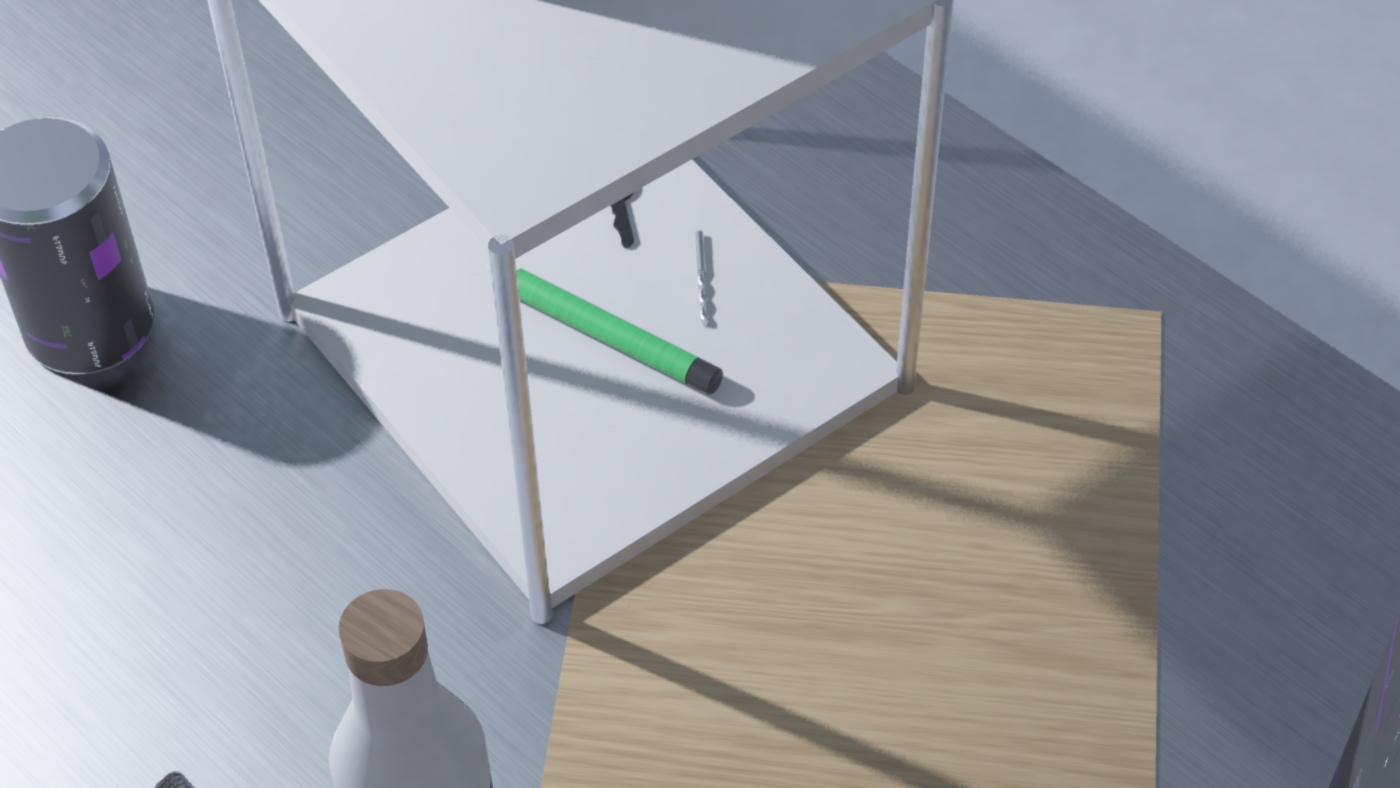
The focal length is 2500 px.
Say the depth of the can seen at (69, 249). Answer in mm. No need to be exact. Just the number.

1166

What's the range from the camera to the marker seen at (618, 333)? Answer in mm. No need to be exact. Just the number.

1220

Now find how far pixel (729, 471) is from the marker seen at (618, 333). Answer in mm. No need to be exact. Just the number.

92

Depth to pixel (108, 261), please. Answer in mm. No need to be exact. Just the number.

1189

Which sits further from the lens, pixel (467, 92) or pixel (729, 471)?

pixel (729, 471)

Compared with pixel (589, 706), is pixel (1025, 185) farther from the camera? (yes/no)

yes

Say the depth of pixel (343, 108). Answer in mm. No need to be exact. Just the number.

1349

